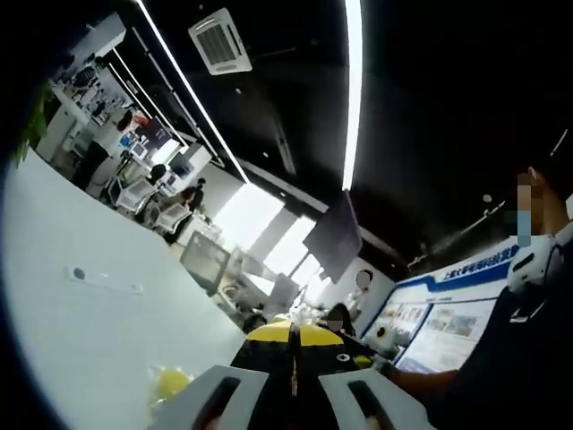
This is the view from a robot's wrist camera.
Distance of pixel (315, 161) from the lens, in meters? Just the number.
3.223
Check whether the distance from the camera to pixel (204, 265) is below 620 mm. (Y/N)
N
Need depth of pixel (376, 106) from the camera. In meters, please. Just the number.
1.548
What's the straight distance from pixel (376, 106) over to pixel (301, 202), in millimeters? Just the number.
3541
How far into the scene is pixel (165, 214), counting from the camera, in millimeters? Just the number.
2323
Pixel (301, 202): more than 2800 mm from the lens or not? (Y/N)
Y
